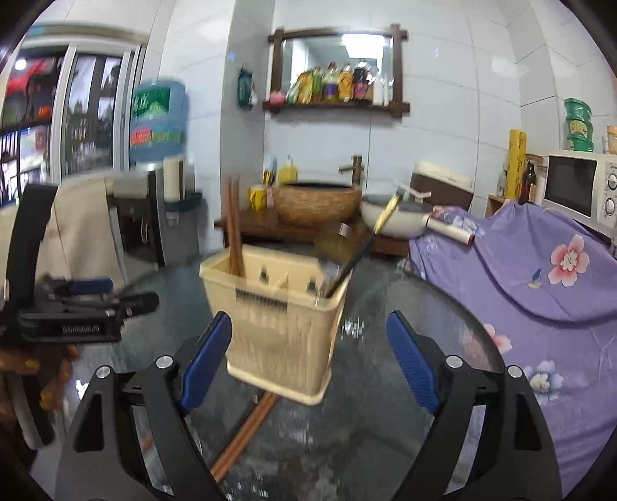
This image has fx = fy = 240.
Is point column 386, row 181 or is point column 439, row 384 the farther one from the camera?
Point column 386, row 181.

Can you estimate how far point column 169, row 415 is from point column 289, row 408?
0.236 m.

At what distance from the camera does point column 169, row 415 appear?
0.048 m.

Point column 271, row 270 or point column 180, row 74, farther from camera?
Point column 180, row 74.

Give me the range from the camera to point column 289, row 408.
0.236 m.

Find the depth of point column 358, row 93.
0.926 m.

